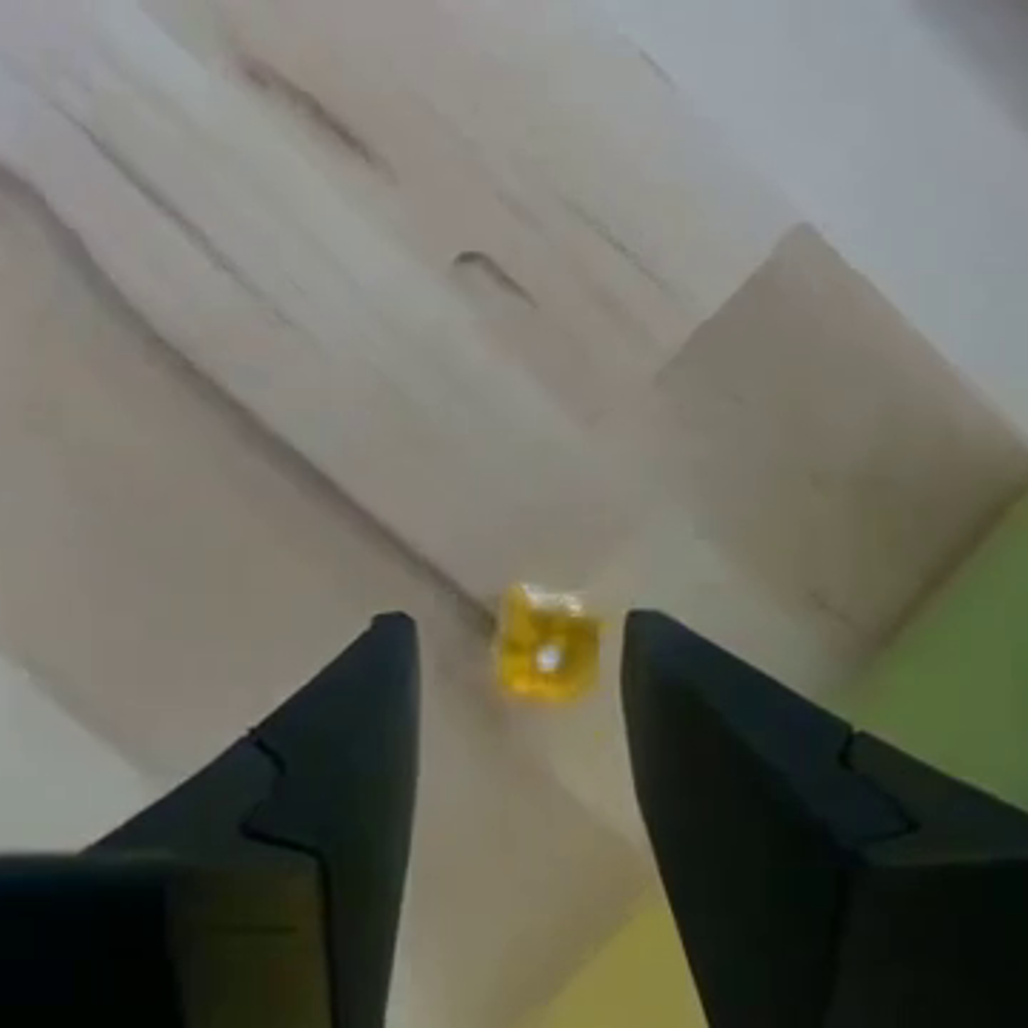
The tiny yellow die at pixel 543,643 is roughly 16 millimeters across.
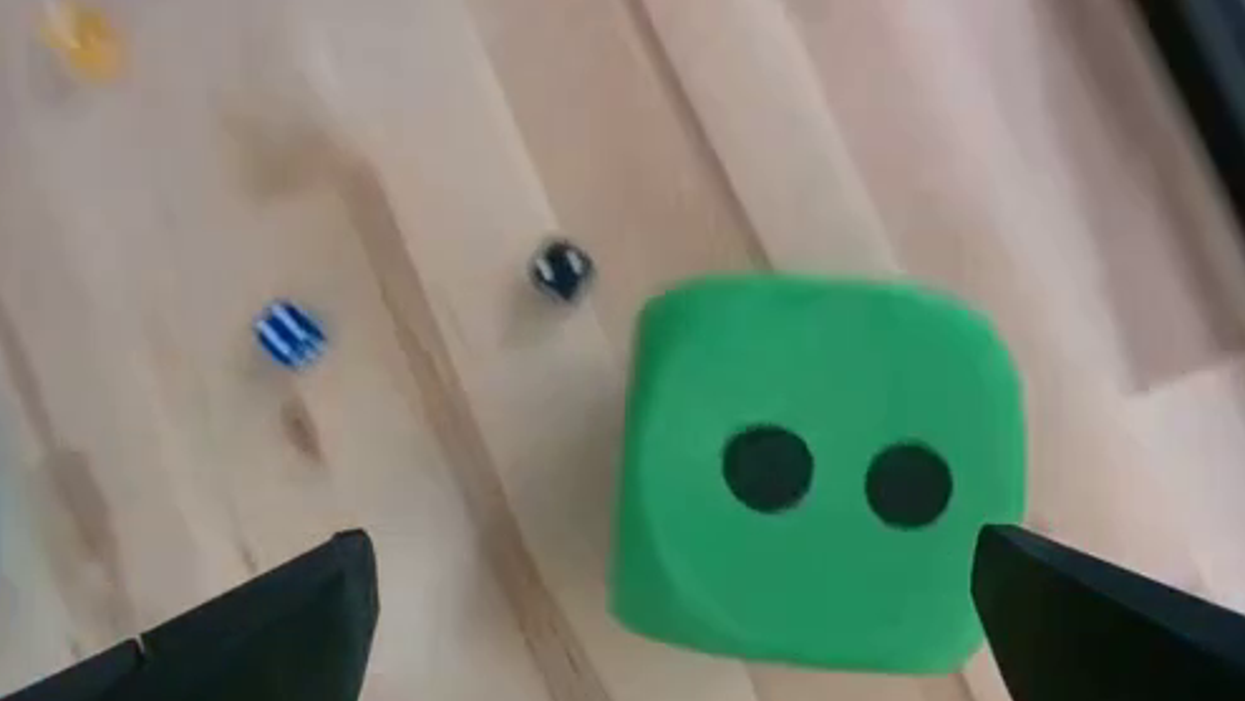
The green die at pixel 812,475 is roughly 76 millimeters across.
